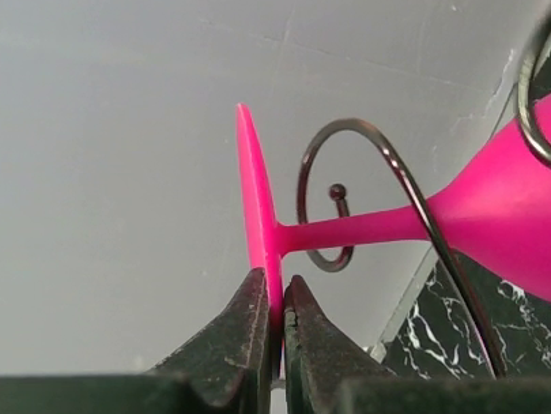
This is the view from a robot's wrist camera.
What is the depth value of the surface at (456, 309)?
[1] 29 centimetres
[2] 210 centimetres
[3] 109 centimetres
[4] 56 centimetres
4
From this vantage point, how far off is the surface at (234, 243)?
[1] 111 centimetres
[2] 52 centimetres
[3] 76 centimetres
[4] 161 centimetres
2
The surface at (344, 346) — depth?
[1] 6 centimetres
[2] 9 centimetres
2
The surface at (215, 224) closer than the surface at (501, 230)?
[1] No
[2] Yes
1
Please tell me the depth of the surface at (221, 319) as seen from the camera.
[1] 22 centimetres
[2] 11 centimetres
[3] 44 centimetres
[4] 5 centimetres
2
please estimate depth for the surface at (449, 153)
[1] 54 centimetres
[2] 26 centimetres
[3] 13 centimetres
1
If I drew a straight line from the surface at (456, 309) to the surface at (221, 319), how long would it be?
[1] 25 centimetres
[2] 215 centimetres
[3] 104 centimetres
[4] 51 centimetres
4
